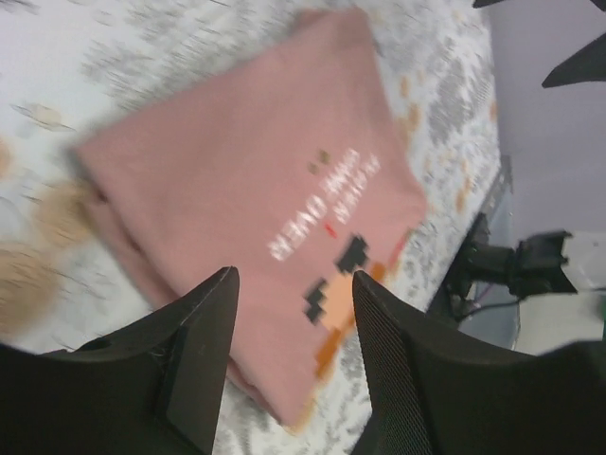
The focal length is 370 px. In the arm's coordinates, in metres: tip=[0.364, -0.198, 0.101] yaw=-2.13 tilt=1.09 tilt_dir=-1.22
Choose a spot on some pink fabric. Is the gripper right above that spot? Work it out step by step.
Pink fabric: pixel (270, 168)
Where the gripper would land: (192, 256)
Error right in the image ≈ 0.054 m
Error up in the image ≈ 0.047 m
Image right, in the arm's axes = (cos(yaw), sin(yaw)) = (cos(-2.13), sin(-2.13)) = (-0.531, -0.848)
Image up, in the arm's axes = (-sin(yaw), cos(yaw)) = (0.848, -0.531)
Move = error right * image right + error up * image up = 0.054 * (-0.531, -0.848) + 0.047 * (0.848, -0.531) = (0.011, -0.071) m
Target = tip + move = (0.364, -0.198) + (0.011, -0.071) = (0.375, -0.269) m
Length of the move = sqrt(0.011^2 + (-0.071)^2) = 0.072 m
Lined up (within 0.02 m)? 0.072 >= 0.02, so no
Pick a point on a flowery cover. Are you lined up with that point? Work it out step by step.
Flowery cover: pixel (82, 62)
Where the gripper would land: (192, 256)
Error right in the image ≈ -0.042 m
Error up in the image ≈ 0.092 m
Image right, in the arm's axes = (cos(yaw), sin(yaw)) = (cos(-2.13), sin(-2.13)) = (-0.531, -0.848)
Image up, in the arm's axes = (-sin(yaw), cos(yaw)) = (0.848, -0.531)
Move = error right * image right + error up * image up = -0.042 * (-0.531, -0.848) + 0.092 * (0.848, -0.531) = (0.100, -0.013) m
Target = tip + move = (0.364, -0.198) + (0.100, -0.013) = (0.464, -0.211) m
Length of the move = sqrt(0.100^2 + (-0.013)^2) = 0.101 m
Lined up (within 0.02 m)? 0.101 >= 0.02, so no
